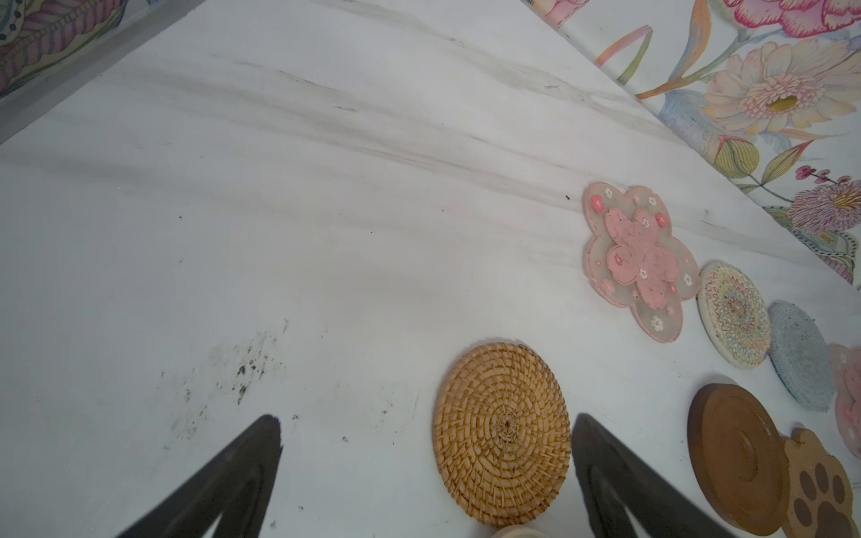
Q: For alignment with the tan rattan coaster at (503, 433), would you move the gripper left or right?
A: Right.
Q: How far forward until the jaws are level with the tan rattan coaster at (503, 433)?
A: 7.4 centimetres.
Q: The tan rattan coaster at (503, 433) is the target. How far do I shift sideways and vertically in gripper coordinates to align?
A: 5.5 centimetres to the right, 10.4 centimetres down.
